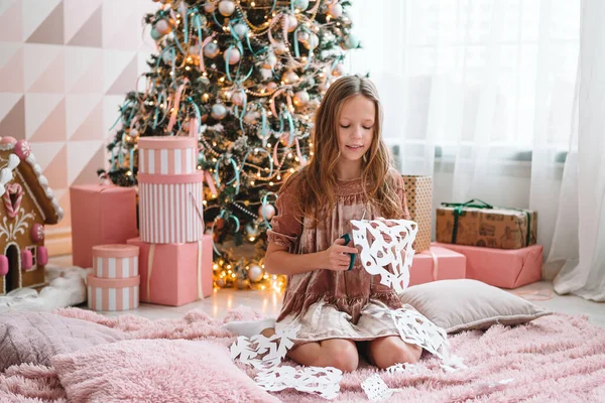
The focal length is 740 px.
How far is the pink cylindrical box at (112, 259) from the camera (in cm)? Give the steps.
Endpoints: (92, 261), (138, 261)
Real size ≈ 18.5 cm
Size in the image = 138 − 92 = 46 px
Distance = focal length × real size / size in the image = 740 × 18.5 / 46 = 297.6 cm
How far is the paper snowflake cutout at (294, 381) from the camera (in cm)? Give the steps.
Endpoints: (255, 375), (340, 386)
Real size ≈ 22.7 cm
Size in the image = √((340 − 255)² + (386 − 375)²) = 86 px
Distance = focal length × real size / size in the image = 740 × 22.7 / 86 = 195.3 cm
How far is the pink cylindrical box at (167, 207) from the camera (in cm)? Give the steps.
Endpoints: (170, 174), (170, 243)
Real size ≈ 28.3 cm
Size in the image = 243 − 174 = 69 px
Distance = focal length × real size / size in the image = 740 × 28.3 / 69 = 303.5 cm
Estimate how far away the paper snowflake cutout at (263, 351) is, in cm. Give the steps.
Endpoints: (229, 353), (294, 344)
Real size ≈ 18.9 cm
Size in the image = √((294 − 229)² + (353 − 344)²) = 66 px
Distance = focal length × real size / size in the image = 740 × 18.9 / 66 = 211.9 cm
